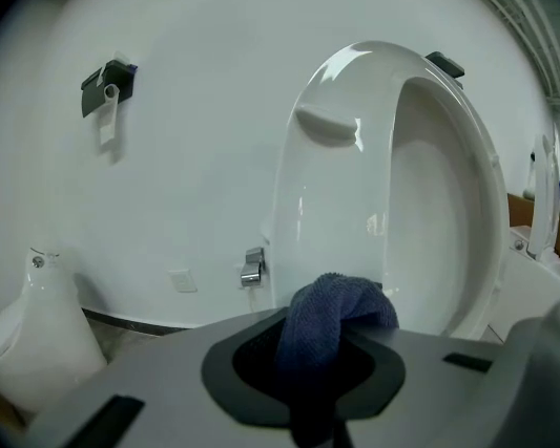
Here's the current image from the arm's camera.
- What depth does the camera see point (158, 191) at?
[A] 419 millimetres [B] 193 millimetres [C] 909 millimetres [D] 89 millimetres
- A
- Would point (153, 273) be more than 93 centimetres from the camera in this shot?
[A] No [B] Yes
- A
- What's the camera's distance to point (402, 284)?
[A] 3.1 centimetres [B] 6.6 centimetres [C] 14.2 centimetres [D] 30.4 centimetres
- C
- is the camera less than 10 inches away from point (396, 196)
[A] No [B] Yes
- B
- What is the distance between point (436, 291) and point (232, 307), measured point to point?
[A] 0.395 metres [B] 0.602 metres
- B
